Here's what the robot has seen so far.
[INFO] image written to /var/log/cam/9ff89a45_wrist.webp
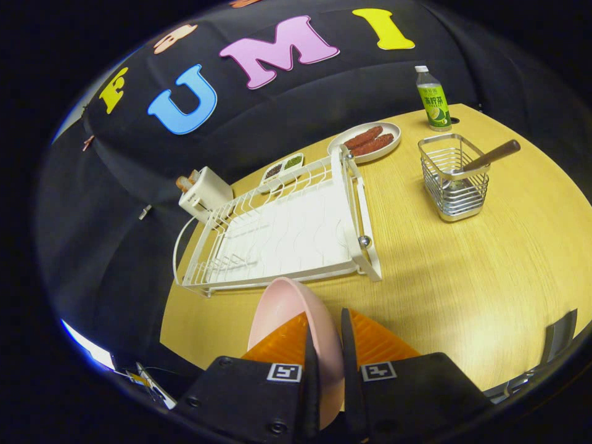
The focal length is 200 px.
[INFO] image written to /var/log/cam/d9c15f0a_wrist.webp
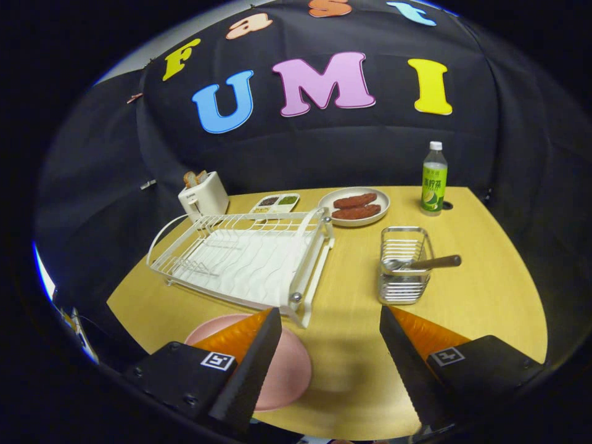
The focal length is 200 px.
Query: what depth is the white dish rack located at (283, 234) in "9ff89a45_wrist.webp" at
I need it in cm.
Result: 41.7 centimeters
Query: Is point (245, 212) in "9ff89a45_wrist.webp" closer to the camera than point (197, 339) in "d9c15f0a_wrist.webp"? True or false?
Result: false
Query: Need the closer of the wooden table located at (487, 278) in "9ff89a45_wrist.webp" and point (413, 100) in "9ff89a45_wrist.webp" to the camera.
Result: the wooden table located at (487, 278) in "9ff89a45_wrist.webp"
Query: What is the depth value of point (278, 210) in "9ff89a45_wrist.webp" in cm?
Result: 49.5 centimeters
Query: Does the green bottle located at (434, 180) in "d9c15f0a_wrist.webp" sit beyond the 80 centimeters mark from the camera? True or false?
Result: false
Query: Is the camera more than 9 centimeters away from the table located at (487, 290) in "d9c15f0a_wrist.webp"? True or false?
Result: true
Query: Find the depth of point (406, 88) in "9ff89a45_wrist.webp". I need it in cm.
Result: 47.9 centimeters
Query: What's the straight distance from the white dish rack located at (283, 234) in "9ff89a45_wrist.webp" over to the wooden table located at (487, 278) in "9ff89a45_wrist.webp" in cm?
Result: 37.0 centimeters
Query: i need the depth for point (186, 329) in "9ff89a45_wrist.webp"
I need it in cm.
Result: 41.6 centimeters
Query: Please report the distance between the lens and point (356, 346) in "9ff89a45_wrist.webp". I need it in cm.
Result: 8.4 centimeters
